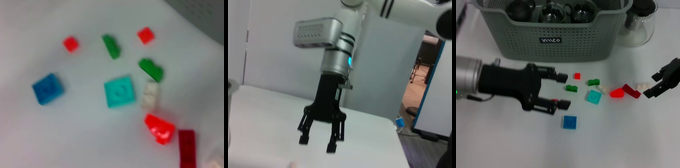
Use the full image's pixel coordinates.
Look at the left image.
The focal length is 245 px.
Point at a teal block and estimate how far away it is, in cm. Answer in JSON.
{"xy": [119, 91], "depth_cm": 28.9}
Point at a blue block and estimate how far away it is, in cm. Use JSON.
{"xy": [48, 88], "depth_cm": 31.7}
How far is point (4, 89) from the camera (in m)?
0.35
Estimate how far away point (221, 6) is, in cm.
21.7
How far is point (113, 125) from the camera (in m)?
0.29
